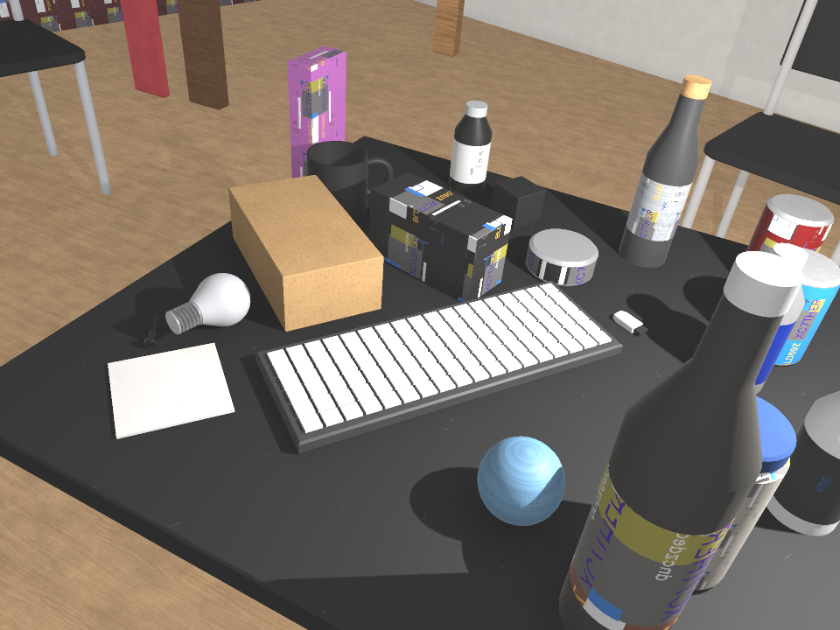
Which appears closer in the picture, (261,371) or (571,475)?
(571,475)

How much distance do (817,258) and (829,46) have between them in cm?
151.7

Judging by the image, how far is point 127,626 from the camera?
1.159 m

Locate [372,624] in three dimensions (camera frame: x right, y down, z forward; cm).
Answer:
(-3.3, 21.5, 48.3)

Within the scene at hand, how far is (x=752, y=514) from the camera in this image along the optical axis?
465 mm

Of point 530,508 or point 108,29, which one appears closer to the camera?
point 530,508

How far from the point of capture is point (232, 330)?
0.725m

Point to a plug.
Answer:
[629,323]

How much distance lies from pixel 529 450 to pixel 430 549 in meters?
0.108

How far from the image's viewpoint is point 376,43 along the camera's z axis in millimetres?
3857

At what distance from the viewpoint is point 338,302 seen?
73.9 centimetres

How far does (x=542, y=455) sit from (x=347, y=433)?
17.7 centimetres

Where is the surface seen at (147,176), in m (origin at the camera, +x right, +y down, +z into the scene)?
(-0.949, -0.483, 2.418)

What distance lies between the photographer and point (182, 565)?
1.254m

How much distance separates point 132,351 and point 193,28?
246.8cm

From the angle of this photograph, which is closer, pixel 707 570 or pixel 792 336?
pixel 707 570

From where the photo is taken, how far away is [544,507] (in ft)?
1.714

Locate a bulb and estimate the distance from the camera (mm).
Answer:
(212, 304), 691 mm

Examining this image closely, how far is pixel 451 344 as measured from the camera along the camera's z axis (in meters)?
0.709
